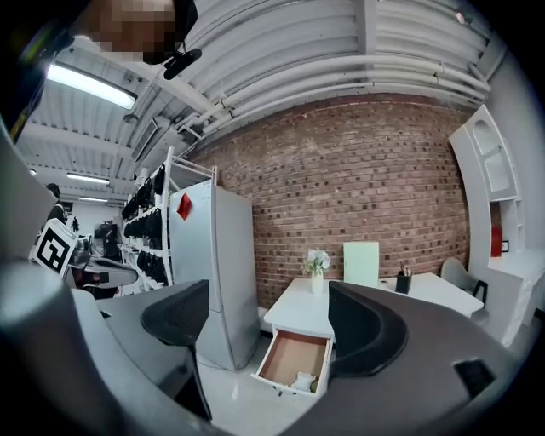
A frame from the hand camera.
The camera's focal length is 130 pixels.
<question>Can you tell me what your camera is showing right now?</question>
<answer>I see a room with a brick wall, a fridge, a white desk with an open drawer and a vase of flowers, white shelving, and parts of a gripper in the foreground.</answer>
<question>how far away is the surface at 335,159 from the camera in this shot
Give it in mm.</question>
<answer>~940 mm</answer>
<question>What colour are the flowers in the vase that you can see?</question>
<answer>White</answer>
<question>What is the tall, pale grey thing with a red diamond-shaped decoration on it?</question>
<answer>A refrigerator</answer>
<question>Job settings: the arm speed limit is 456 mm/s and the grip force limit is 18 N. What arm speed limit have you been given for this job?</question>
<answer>My arm speed limit for this job is 456 mm/s.</answer>
